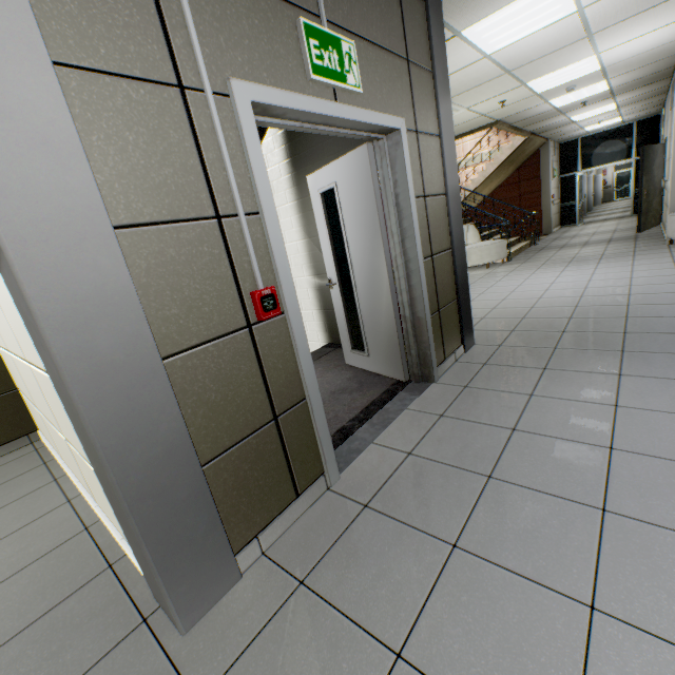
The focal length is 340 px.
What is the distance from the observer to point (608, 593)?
4.04 ft

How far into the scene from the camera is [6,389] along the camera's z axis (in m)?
3.52

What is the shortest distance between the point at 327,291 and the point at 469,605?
382 cm

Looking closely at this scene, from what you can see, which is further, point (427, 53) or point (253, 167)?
point (427, 53)

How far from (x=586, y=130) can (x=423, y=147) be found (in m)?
13.4

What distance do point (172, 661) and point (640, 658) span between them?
1625mm

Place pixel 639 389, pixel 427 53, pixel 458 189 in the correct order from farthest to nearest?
pixel 458 189 → pixel 427 53 → pixel 639 389

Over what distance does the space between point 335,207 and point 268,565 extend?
2886 millimetres

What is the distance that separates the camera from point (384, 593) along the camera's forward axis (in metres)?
1.39

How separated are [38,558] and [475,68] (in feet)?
22.4

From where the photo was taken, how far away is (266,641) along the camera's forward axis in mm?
1310

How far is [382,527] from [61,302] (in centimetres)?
166

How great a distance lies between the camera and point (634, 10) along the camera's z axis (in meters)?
4.04

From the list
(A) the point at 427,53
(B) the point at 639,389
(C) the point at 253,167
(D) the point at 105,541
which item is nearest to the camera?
(C) the point at 253,167

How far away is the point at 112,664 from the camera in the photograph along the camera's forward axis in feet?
4.41

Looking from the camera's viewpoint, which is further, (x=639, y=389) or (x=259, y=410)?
(x=639, y=389)

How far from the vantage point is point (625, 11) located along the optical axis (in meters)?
4.02

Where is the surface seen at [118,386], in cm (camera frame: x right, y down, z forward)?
(-77, 17, 119)

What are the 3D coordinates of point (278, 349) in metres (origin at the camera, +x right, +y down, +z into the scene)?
(-0.30, 0.06, 1.76)

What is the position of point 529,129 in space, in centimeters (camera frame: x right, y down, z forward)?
(551, -596, 966)

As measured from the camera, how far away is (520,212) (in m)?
13.4

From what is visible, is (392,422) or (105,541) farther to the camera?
(392,422)

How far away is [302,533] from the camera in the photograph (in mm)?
1773
